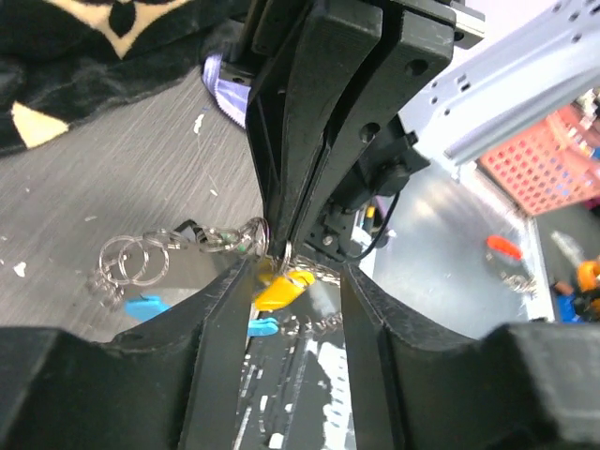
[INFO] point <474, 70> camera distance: 34 centimeters.
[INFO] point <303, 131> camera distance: 15 centimeters.
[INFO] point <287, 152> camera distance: 15 centimeters.
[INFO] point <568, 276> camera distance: 302 centimeters.
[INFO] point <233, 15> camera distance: 45 centimeters.
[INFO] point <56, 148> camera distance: 32 centimeters.
